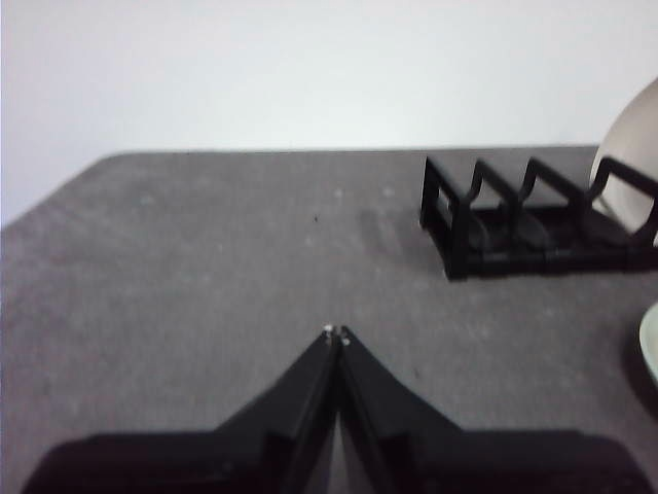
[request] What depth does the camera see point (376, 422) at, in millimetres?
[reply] Approximately 81 mm.
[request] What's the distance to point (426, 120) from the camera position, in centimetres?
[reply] It's about 74.7 cm away.
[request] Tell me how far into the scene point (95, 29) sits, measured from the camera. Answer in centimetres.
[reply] I'd estimate 65.9 cm.
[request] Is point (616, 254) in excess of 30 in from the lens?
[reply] nope
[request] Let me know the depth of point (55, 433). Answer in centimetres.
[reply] Estimated at 27.0 cm.
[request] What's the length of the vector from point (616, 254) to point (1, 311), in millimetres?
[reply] About 516 mm apart.
